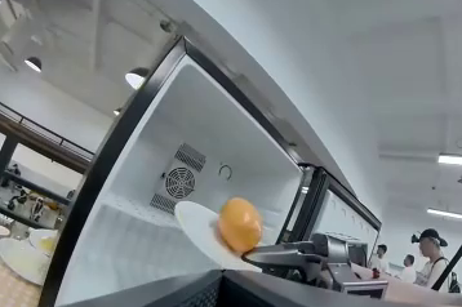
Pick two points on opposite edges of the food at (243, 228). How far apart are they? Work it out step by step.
Physical span ≈ 7.8 cm
Edge pixels: (222, 207), (259, 243)
Span in the image = √((259 - 222)² + (243 - 207)²) = 52 px
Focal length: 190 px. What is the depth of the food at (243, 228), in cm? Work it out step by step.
Distance = focal length · physical span / span in the image = 190 · 7.8 / 52 = 28.5 cm
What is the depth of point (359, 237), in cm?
51.9
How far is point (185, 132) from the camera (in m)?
0.470
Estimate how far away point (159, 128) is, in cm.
44.2
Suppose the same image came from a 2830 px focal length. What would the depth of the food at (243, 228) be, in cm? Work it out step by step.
Distance = focal length · physical span / span in the image = 2830 · 7.8 / 52 = 424.5 cm
